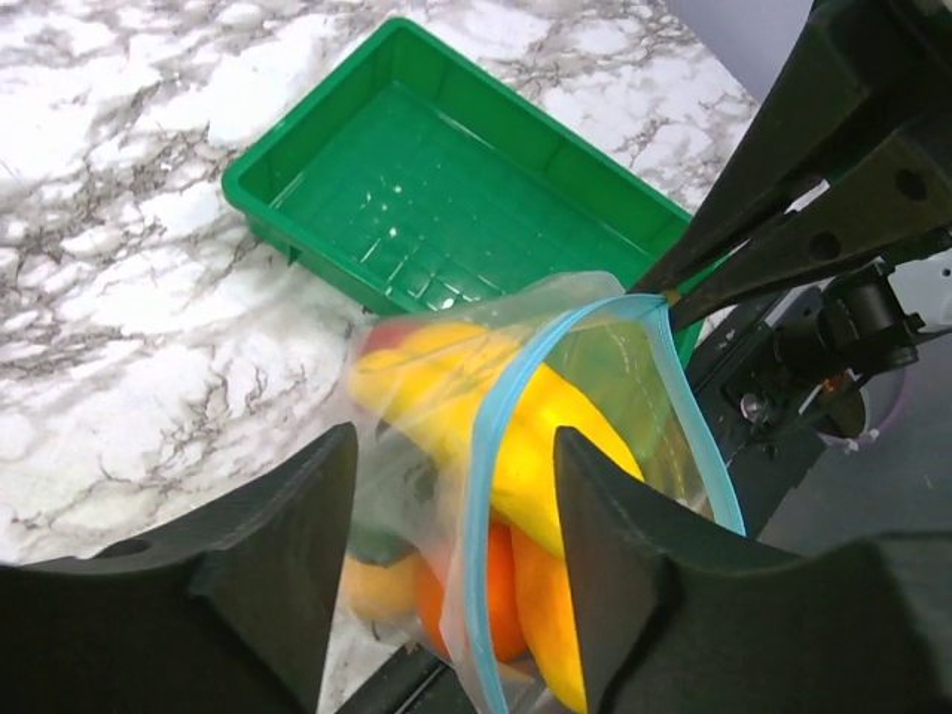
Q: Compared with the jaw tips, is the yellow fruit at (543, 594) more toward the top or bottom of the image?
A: Bottom.
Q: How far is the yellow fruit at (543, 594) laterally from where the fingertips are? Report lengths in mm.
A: Right: 34 millimeters.
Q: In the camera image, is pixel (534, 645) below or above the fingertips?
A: Below.
